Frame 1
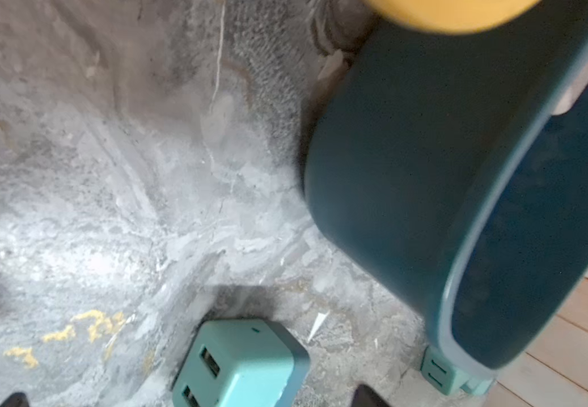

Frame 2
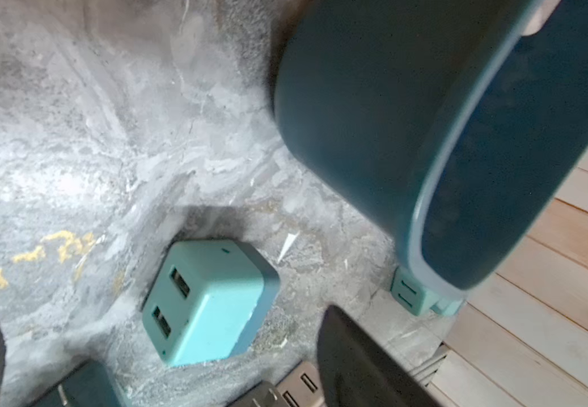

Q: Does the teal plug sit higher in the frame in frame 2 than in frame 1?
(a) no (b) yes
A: b
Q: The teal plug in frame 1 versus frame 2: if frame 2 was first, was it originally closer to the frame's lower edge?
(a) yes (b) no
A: b
